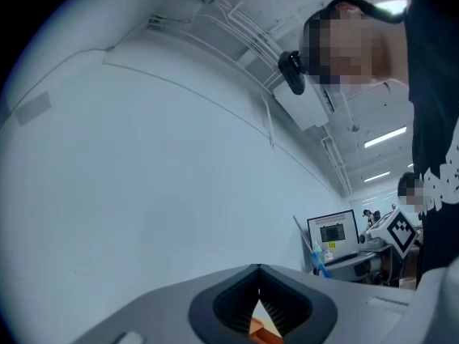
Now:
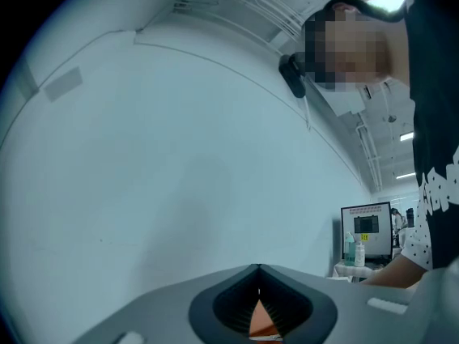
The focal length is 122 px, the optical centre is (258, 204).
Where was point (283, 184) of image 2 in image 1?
[244, 205]
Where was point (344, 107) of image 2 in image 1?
[308, 121]
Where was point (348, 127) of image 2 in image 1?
[315, 139]
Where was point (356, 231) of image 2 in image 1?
[323, 240]
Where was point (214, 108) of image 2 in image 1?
[172, 134]
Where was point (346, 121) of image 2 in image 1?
[312, 133]
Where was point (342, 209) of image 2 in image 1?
[308, 220]
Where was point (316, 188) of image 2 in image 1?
[280, 204]
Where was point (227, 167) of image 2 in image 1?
[184, 194]
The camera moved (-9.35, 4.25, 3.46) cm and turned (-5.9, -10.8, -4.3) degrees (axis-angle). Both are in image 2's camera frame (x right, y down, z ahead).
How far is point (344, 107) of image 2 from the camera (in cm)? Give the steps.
In image 1: (308, 121)
Lens distortion: too large to triangulate
Depth by eye ≈ 142.0 cm
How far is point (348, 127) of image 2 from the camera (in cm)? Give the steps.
In image 1: (315, 139)
Lens distortion: too large to triangulate
Depth by eye ≈ 242.7 cm
